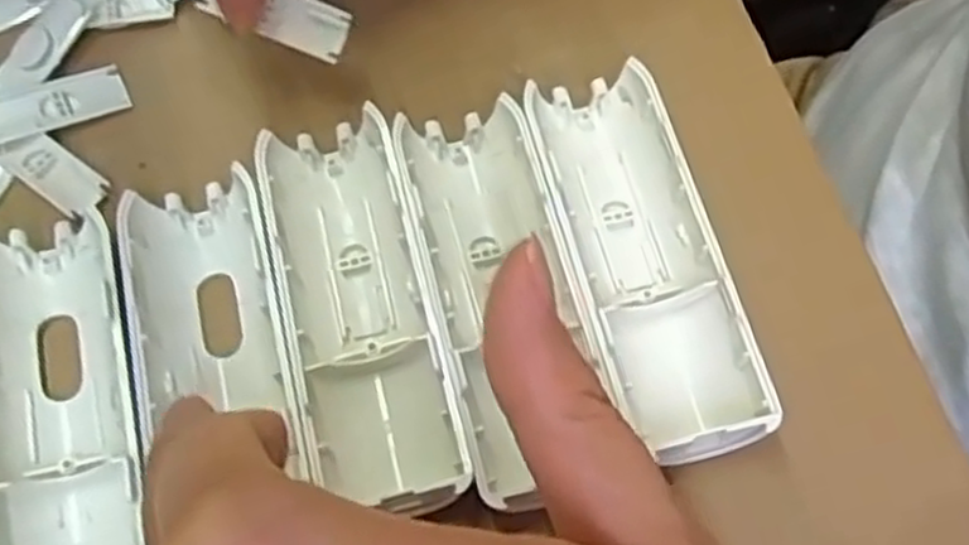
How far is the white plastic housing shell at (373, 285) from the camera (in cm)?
21.3
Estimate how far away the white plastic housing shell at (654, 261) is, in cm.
21.7
